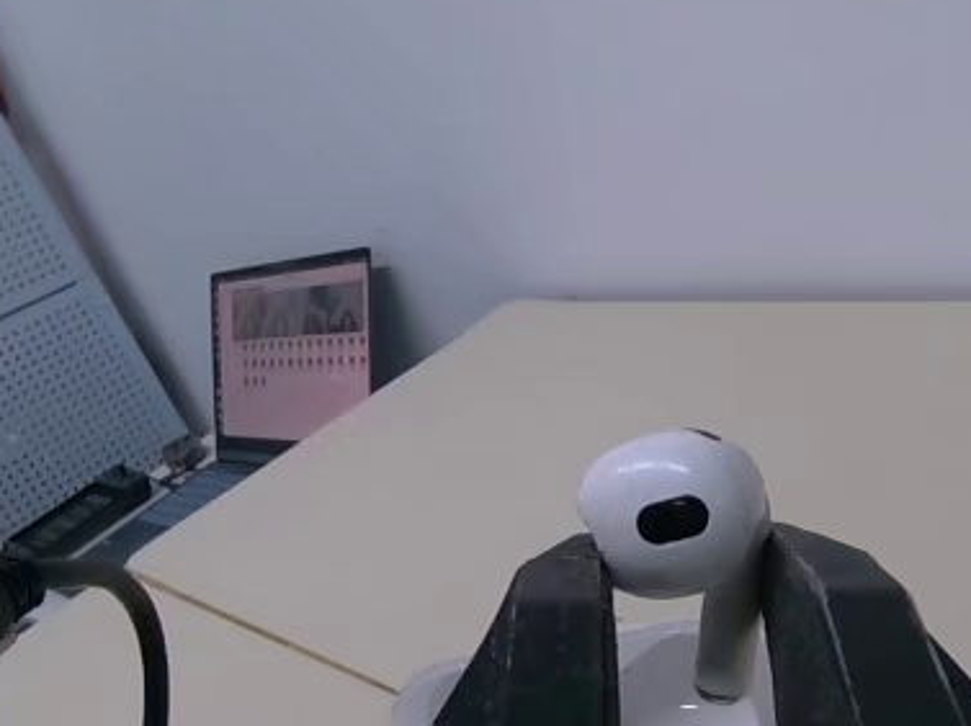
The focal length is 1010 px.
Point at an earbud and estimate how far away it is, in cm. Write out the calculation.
Location: (676, 503)
Endpoints: (635, 594), (769, 527)
Apparent size = √((769 - 635)² + (594 - 527)²) = 150 px
Physical size ≈ 1.4 cm
Depth = focal length × physical size / apparent size = 1010 × 1.4 / 150 = 9.4 cm
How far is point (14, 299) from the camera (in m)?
1.272
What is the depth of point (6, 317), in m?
1.267
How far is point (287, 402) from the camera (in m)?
1.046
